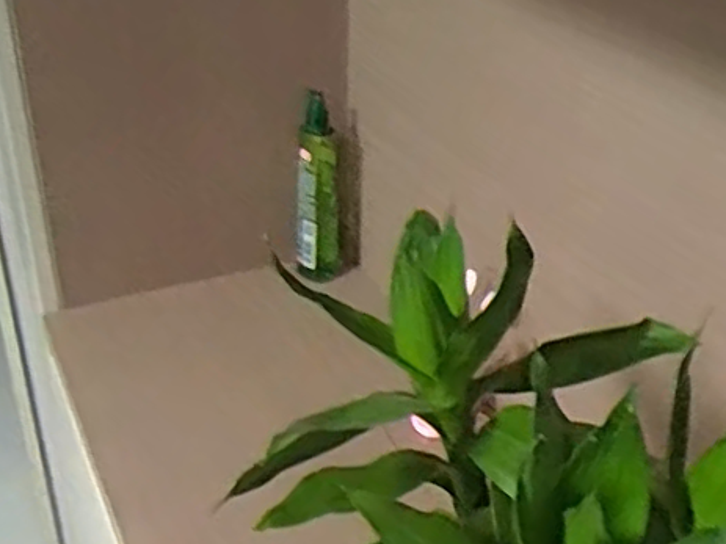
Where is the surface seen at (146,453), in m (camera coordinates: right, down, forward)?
(-0.227, 0.191, 0.990)

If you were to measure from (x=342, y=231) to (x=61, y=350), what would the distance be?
0.291 m

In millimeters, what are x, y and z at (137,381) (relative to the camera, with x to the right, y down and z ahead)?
(-229, 111, 957)

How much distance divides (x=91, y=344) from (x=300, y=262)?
0.216 m

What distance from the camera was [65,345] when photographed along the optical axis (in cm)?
88.5

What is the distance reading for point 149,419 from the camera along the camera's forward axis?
980mm

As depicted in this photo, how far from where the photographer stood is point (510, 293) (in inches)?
14.70

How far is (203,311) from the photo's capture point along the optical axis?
3.229ft

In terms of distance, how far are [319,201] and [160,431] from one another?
1.002 feet

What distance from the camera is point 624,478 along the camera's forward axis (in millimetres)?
353

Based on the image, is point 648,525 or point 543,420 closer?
point 648,525

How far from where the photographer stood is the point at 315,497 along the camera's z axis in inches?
15.36

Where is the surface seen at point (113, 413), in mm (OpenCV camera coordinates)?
(-248, 140, 939)

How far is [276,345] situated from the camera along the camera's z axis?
1.034 meters

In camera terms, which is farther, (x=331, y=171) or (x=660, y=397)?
(x=331, y=171)

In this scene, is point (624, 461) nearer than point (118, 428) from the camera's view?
Yes

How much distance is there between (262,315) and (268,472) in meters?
0.561

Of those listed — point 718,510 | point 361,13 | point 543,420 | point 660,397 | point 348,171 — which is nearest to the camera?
point 718,510

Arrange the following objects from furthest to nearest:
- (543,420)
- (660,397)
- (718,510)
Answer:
1. (660,397)
2. (543,420)
3. (718,510)

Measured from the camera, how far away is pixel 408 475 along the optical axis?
1.375 ft

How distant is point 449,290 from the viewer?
425 mm

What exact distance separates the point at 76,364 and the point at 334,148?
0.325 meters

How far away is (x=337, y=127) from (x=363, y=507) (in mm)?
555
